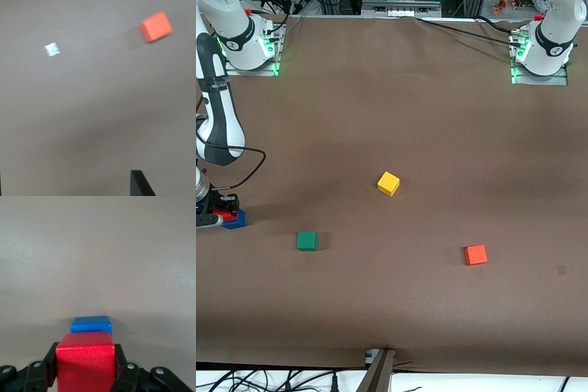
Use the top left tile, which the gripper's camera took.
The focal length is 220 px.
From the image, the width of the orange cube located at (156,26) is estimated at 2.5 in.
